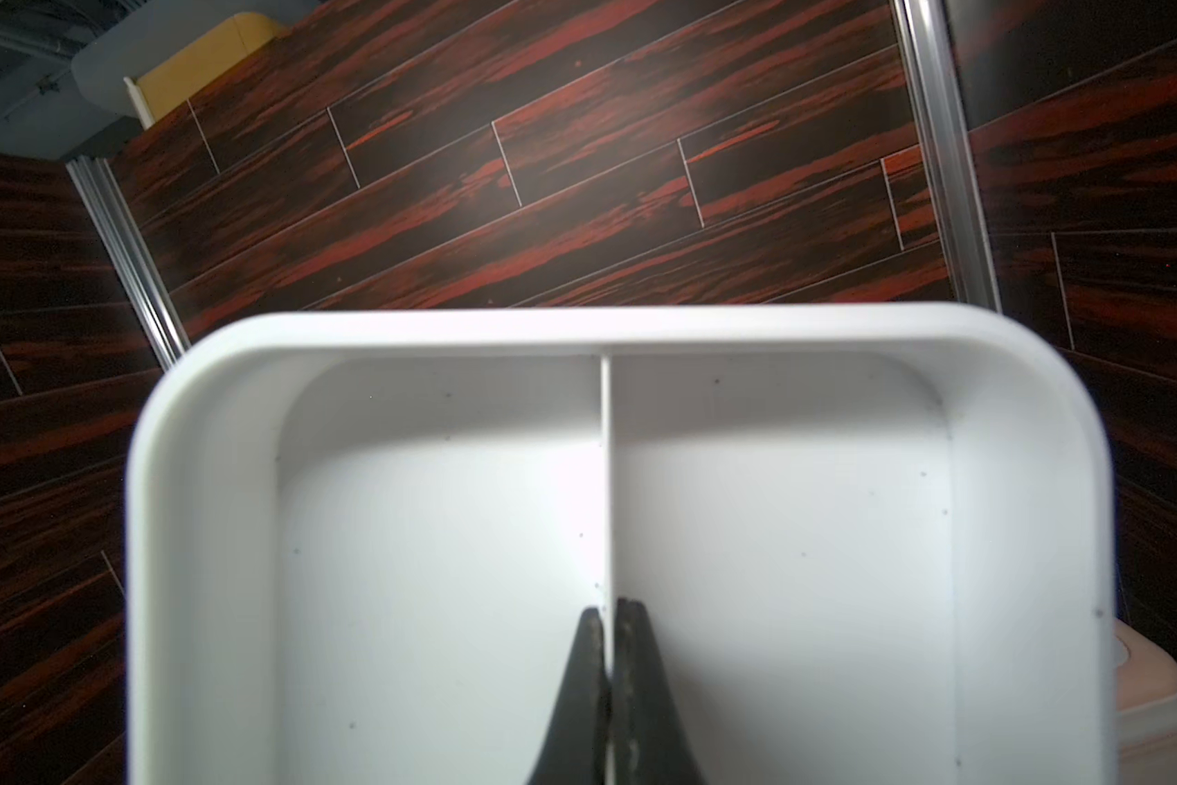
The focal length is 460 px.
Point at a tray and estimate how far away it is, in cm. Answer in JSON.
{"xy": [575, 329], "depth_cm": 8.0}
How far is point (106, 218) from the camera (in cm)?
75.0
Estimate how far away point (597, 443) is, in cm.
10.3
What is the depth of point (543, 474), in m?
0.10
